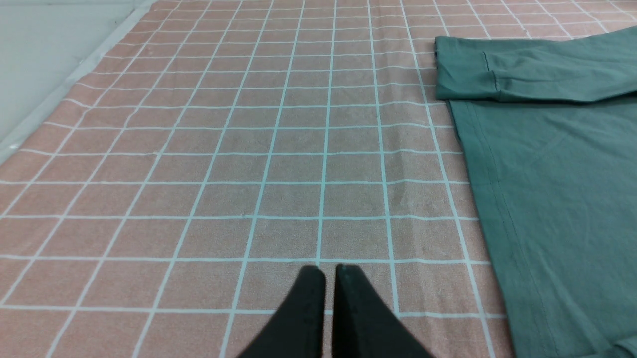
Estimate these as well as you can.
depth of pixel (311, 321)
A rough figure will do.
85 millimeters
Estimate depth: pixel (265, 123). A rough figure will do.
404 millimeters
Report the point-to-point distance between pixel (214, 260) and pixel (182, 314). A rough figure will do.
41 millimeters
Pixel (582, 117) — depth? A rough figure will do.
383 millimeters
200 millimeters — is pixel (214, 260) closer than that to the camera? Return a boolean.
false
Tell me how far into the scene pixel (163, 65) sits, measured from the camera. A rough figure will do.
493 millimeters
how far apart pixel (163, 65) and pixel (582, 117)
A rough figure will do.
415 millimeters
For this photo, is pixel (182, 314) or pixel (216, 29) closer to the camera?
pixel (182, 314)
